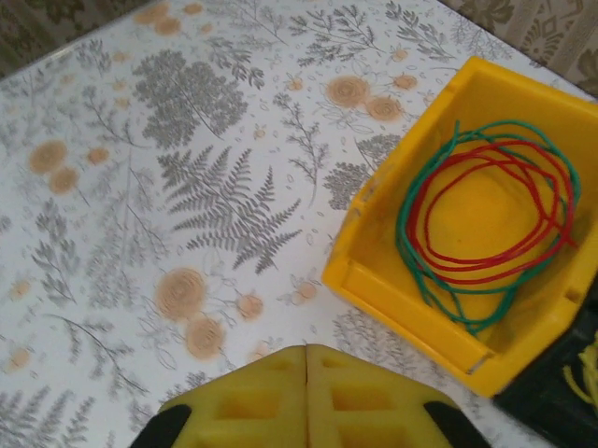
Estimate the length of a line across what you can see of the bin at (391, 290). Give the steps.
Real size ≈ 18.0 cm
Edge pixels: (406, 338), (578, 99)
Size in the image = √((578 − 406)² + (338 − 99)²) = 294 px
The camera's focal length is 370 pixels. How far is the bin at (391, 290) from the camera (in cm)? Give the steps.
Distance from the camera = focal length × real size / size in the image = 370 × 18.0 / 294 = 22.7 cm
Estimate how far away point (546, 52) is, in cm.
33.0
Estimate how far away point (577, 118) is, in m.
0.223
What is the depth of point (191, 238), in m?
0.303
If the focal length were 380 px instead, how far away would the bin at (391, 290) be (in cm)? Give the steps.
Distance from the camera = focal length × real size / size in the image = 380 × 18.0 / 294 = 23.3 cm
